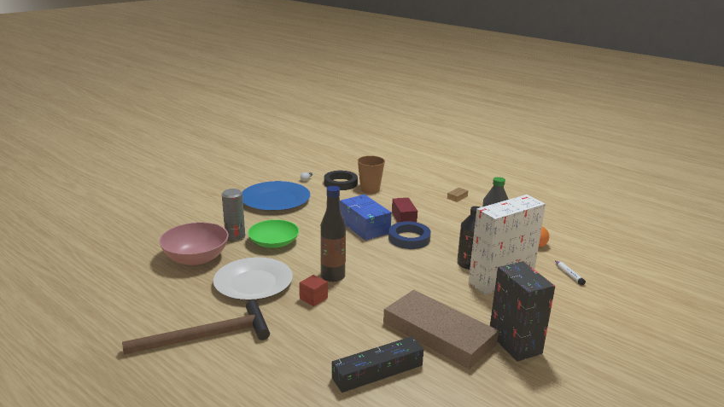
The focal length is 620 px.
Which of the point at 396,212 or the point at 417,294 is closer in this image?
the point at 417,294

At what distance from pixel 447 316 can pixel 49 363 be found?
793 mm

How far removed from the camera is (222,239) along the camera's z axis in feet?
5.184

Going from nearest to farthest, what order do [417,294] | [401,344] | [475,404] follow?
[475,404] < [401,344] < [417,294]

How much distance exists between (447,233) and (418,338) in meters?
0.497

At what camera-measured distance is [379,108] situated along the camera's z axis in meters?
2.770

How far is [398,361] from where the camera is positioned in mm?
1167

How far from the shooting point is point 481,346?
1210 mm

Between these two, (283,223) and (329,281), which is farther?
(283,223)

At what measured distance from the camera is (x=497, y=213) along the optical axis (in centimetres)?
136.9

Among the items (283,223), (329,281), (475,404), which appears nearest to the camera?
(475,404)

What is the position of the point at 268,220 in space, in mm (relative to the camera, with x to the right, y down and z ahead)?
(-255, 47, 1683)

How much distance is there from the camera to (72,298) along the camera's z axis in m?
1.387

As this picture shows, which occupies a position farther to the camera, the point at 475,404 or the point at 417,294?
the point at 417,294

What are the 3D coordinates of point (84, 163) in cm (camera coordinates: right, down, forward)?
(-94.7, -13.7, 210.7)

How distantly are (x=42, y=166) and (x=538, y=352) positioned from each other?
1706mm

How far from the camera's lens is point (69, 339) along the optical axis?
125.7 cm

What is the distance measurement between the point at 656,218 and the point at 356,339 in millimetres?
1067

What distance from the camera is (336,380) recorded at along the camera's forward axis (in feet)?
3.752

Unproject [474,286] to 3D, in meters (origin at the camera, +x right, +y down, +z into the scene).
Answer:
(0.267, 0.197, 1.460)

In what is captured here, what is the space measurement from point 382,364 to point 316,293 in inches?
10.94

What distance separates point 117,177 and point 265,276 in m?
0.815

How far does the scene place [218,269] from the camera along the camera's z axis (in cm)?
151.1
